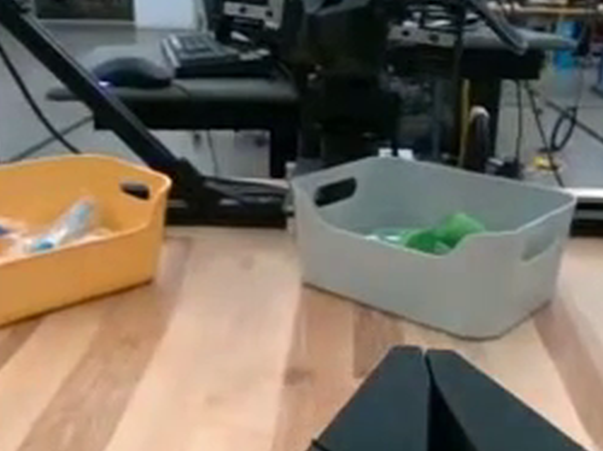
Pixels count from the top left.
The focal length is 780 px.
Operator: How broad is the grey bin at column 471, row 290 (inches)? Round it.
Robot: 8 inches.
